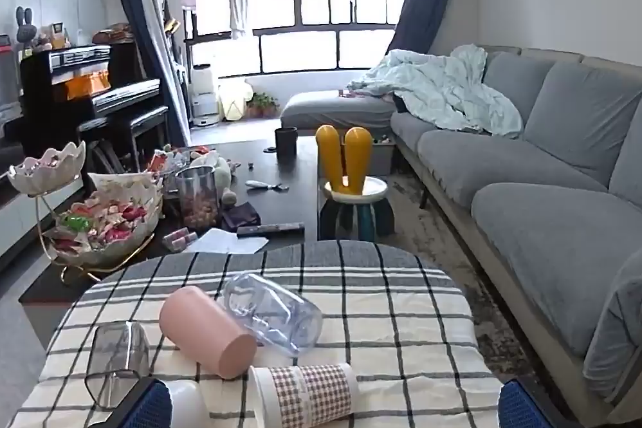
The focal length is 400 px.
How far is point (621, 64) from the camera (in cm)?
128.5
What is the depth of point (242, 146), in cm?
167.3
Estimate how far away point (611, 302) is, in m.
0.53
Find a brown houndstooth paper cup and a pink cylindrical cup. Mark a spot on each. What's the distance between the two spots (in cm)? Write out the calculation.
Brown houndstooth paper cup: at (298, 398), depth ≈ 33.1 cm
Pink cylindrical cup: at (208, 336), depth ≈ 40.2 cm
Offset across the image ≈ 10.9 cm
Depth offset = 40.2 - 33.1 = 7.1 cm
Straight-line distance = √(offset across the image² + depth offset²) = √(10.9² + 7.1²) = 13.0 cm
